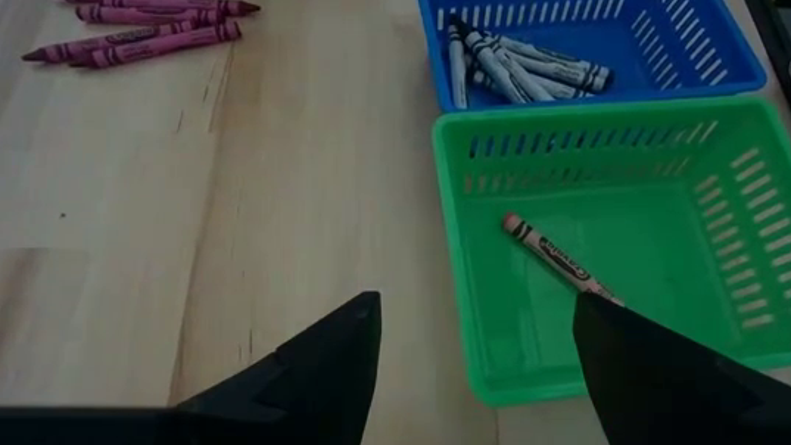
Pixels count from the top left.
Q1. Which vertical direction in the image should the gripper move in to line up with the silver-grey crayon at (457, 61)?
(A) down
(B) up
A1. B

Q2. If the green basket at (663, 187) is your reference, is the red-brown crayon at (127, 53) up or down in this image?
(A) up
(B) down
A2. A

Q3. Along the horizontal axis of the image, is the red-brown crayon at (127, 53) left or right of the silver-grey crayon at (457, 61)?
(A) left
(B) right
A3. A

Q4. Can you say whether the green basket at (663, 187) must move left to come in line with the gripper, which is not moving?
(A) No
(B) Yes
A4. B

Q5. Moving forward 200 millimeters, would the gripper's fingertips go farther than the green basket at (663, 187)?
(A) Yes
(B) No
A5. A

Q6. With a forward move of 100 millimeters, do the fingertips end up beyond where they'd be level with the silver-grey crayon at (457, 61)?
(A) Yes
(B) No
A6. B

